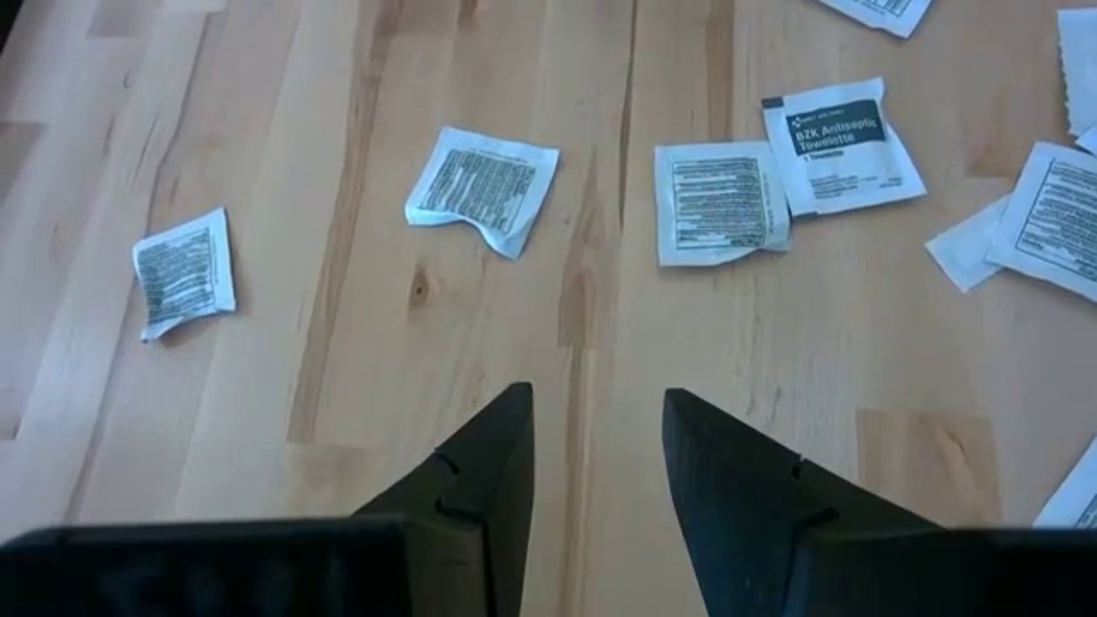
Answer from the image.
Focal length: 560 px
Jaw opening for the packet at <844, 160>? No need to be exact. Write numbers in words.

forty-eight millimetres

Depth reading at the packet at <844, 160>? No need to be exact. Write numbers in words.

two hundred nineteen millimetres

